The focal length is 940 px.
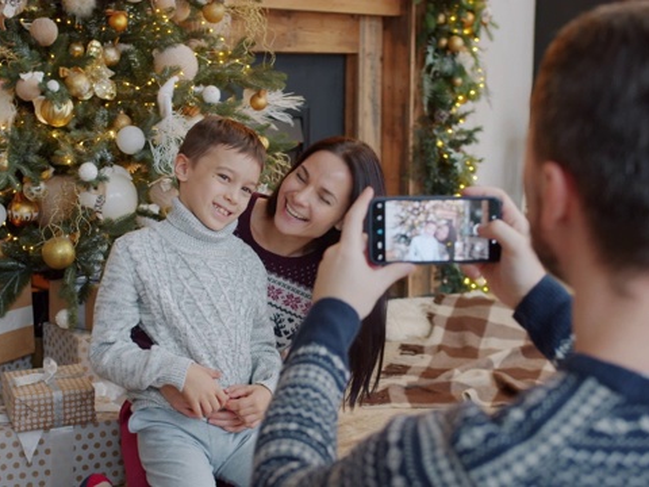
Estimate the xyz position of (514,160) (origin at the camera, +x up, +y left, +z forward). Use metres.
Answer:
(0.45, -1.03, 5.10)

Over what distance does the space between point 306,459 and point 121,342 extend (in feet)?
3.19

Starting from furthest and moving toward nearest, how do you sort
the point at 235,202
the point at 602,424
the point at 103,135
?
the point at 103,135, the point at 235,202, the point at 602,424

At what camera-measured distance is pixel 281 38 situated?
3.85 m

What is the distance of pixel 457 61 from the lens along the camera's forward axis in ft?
14.3

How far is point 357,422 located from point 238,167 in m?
1.17

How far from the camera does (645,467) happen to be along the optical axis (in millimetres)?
676

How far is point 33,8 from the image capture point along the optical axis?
2626 millimetres

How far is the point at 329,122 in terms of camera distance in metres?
4.22

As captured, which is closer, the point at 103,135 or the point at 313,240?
the point at 313,240

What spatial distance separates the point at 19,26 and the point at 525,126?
3223 millimetres

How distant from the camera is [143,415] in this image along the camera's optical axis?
175 centimetres

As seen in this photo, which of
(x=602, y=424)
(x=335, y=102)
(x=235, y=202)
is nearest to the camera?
(x=602, y=424)

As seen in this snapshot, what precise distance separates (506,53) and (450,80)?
71 cm

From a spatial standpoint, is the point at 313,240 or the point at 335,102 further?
the point at 335,102

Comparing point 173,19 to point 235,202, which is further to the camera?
point 173,19

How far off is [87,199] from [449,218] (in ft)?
5.71

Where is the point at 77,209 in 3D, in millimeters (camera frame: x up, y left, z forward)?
(98, 699, 2631)

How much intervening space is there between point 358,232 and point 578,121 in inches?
12.0

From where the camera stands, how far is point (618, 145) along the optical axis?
2.23 feet

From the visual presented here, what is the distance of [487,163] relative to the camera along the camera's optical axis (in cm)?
490

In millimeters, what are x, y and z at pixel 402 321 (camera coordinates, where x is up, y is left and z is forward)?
(-303, -302, 3655)

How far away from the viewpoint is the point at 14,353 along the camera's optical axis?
270cm
